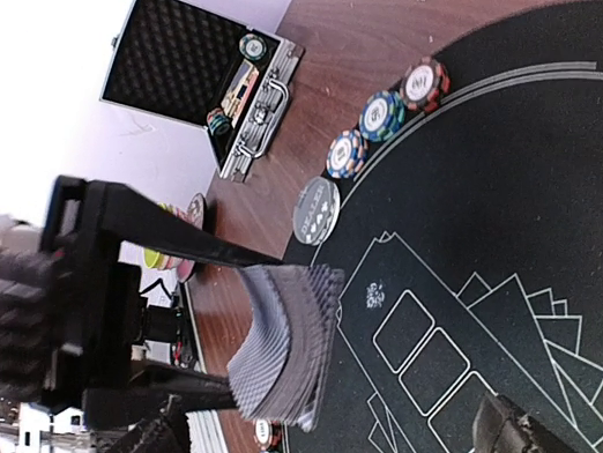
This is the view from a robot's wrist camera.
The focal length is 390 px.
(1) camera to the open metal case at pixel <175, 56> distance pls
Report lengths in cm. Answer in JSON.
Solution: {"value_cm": 59.9}
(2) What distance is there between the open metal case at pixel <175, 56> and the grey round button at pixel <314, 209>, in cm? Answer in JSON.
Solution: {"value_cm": 43.9}
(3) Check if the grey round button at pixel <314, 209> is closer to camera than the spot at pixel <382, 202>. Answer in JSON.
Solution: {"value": false}
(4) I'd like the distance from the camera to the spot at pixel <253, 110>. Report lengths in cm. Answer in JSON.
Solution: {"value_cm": 48.8}
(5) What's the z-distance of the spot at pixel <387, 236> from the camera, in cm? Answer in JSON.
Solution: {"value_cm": 26.5}
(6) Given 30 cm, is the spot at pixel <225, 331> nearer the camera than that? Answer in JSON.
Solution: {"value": false}
